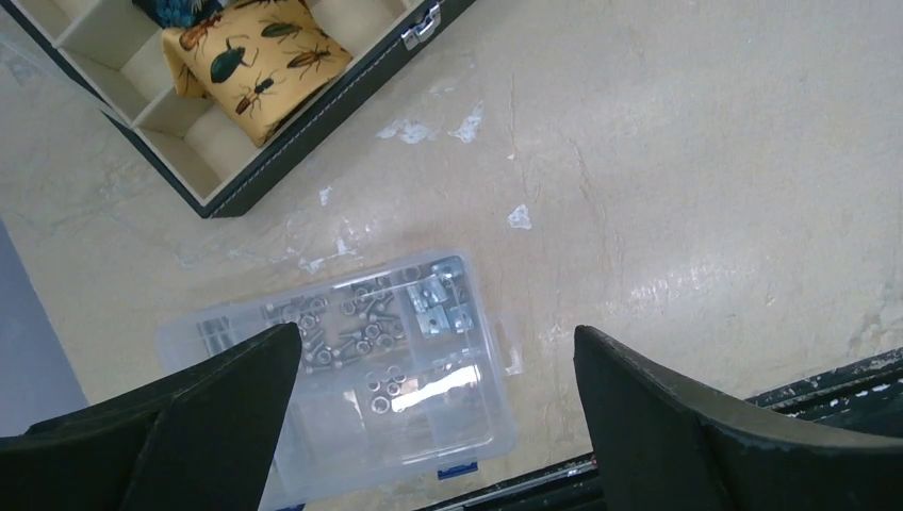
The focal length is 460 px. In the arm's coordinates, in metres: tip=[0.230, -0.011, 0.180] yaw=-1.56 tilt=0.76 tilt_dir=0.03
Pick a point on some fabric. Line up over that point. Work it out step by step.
Fabric: at (255, 59)
Going straight down, the gripper lands at: (449, 274)
Offset right in the picture ≈ -0.097 m
Offset up in the picture ≈ 0.117 m
Picture right, in the arm's axes = (cos(yaw), sin(yaw)) = (cos(-1.56), sin(-1.56)) = (0.011, -1.000)
Picture up, in the arm's axes = (-sin(yaw), cos(yaw)) = (1.000, 0.011)
Move = offset right × picture right + offset up × picture up = -0.097 × (0.011, -1.000) + 0.117 × (1.000, 0.011) = (0.116, 0.098) m
New position = tip + move = (0.230, -0.011) + (0.116, 0.098) = (0.346, 0.087) m
Length of the move = √(0.116² + 0.098²) = 0.152 m
Lined up to begin with (within 0.02 m)? 0.152 ≥ 0.02, so no
